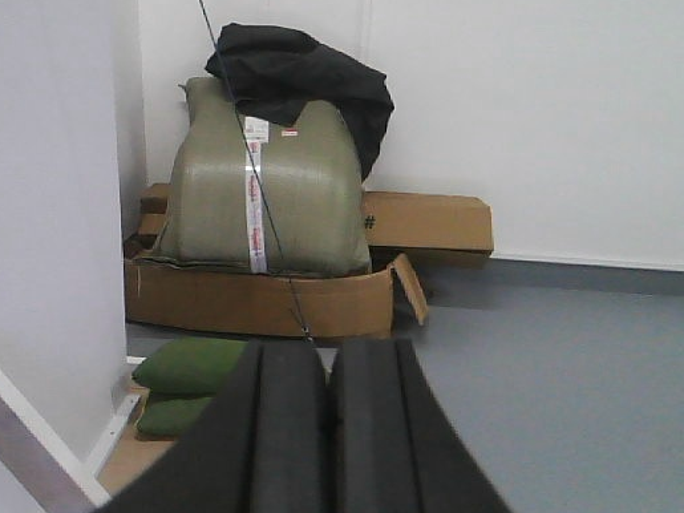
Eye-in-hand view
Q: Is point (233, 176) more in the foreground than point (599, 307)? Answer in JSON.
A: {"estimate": true}
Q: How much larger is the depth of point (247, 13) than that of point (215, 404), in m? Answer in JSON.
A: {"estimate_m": 2.07}
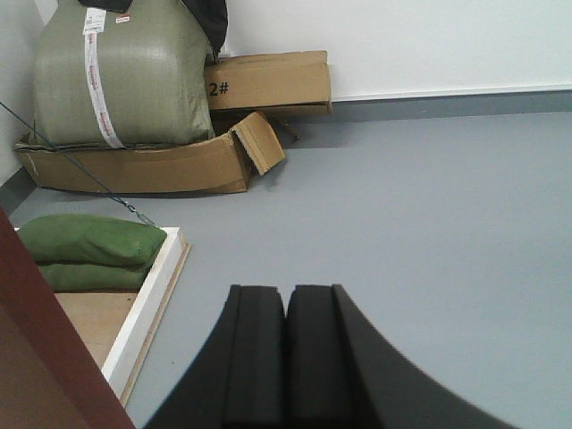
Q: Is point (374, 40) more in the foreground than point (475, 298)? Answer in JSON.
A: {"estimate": false}
